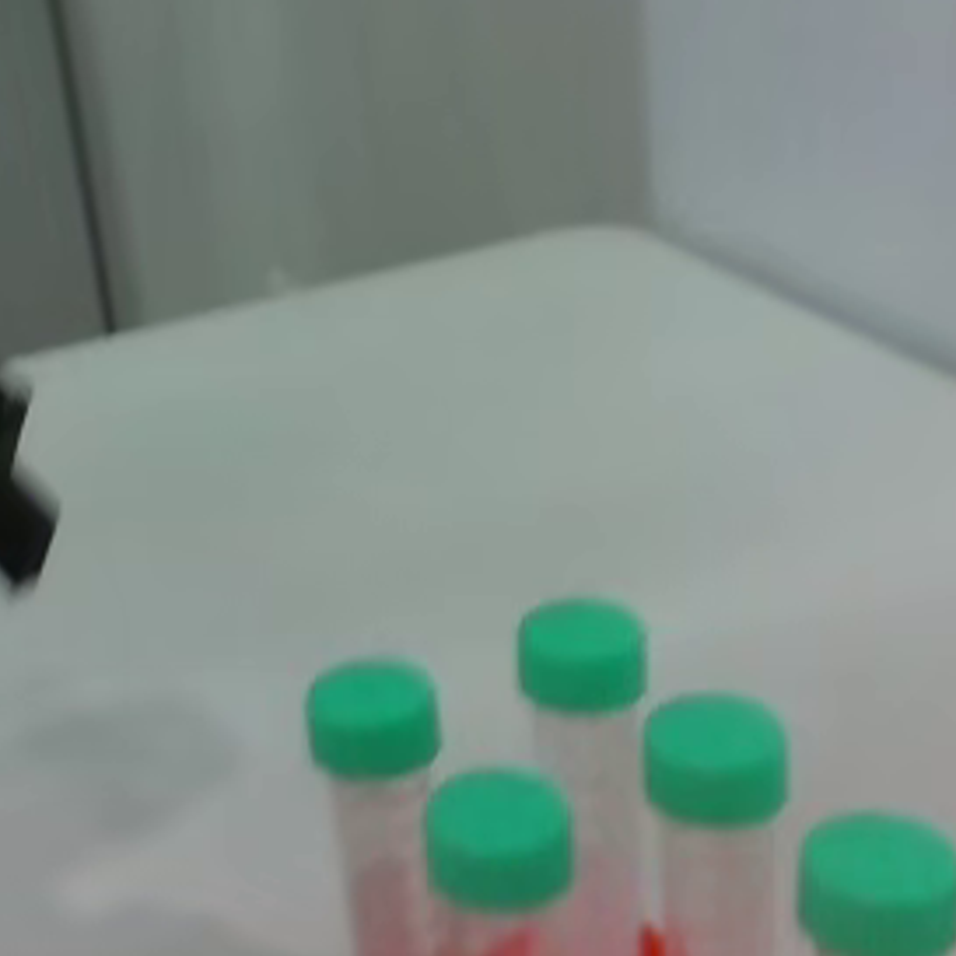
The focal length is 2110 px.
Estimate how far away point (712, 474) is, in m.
0.68
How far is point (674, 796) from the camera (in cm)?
31.1
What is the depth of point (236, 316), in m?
0.85
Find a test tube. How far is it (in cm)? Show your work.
Location: (712, 740)
Edge pixels: (663, 906), (775, 906)
Apparent size = 775 - 663 = 112 px
Actual size ≈ 1.6 cm
Depth = focal length × actual size / apparent size = 2110 × 1.6 / 112 = 30.1 cm
